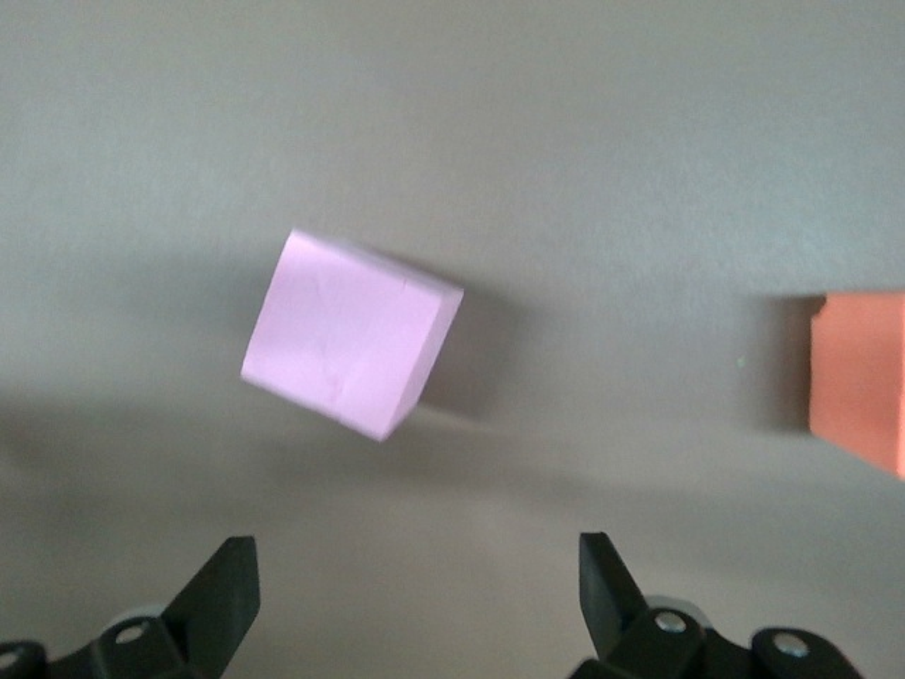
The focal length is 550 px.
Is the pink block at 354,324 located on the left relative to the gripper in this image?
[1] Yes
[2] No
1
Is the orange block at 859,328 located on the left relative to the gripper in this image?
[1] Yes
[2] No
2
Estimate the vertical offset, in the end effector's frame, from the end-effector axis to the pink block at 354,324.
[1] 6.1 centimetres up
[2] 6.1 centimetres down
1
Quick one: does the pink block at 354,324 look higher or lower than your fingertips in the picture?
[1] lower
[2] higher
2
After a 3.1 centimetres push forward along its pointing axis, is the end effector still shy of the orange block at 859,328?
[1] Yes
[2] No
1
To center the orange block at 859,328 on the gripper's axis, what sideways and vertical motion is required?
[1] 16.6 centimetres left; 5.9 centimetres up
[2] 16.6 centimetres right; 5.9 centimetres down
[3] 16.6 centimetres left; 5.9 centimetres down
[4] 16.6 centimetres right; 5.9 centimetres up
4
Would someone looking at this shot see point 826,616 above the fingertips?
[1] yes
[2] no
2
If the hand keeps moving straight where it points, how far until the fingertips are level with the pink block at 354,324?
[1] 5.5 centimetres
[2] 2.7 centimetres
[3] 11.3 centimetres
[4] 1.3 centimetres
1
